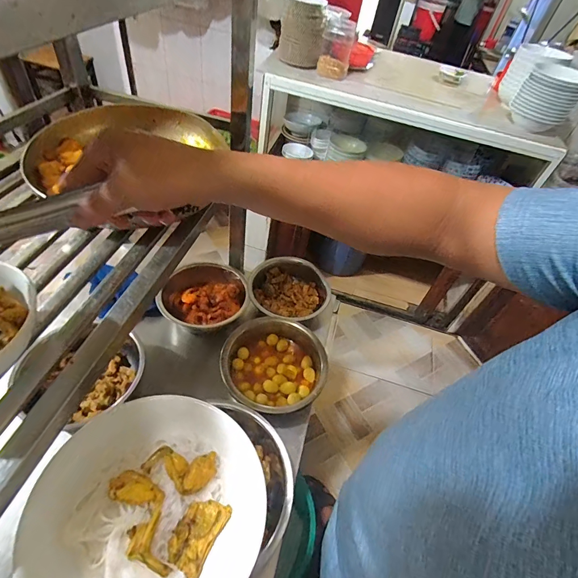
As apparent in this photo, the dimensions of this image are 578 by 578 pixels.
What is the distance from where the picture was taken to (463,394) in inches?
12.24

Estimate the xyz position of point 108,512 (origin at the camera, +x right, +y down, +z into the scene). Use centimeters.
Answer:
(-16.5, 20.5, 32.2)

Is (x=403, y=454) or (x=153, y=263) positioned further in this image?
(x=153, y=263)

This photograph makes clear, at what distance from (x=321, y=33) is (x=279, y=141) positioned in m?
0.48

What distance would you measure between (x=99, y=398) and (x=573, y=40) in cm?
179.1

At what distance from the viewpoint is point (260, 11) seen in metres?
1.49

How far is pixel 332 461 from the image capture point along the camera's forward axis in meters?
1.32

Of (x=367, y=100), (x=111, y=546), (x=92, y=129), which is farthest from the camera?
(x=367, y=100)

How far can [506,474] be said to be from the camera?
22.2 cm

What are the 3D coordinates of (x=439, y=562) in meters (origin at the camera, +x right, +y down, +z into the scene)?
(0.101, 0.183, 0.236)

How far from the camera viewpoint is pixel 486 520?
21.7 centimetres

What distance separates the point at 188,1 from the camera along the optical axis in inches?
59.16

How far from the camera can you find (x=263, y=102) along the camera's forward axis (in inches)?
57.20

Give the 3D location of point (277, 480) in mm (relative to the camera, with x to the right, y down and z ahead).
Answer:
(-18, 313, 574)

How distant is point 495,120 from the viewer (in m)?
1.35

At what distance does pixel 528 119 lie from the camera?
127.5 cm

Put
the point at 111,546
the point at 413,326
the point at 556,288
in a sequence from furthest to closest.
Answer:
the point at 413,326 > the point at 111,546 > the point at 556,288

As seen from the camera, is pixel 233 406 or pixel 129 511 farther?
pixel 233 406

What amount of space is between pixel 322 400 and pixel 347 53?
1383mm

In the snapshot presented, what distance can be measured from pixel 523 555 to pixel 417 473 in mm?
125

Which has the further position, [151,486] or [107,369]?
[107,369]

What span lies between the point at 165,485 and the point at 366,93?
1.40m

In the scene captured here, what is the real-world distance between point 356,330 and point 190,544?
4.723 ft
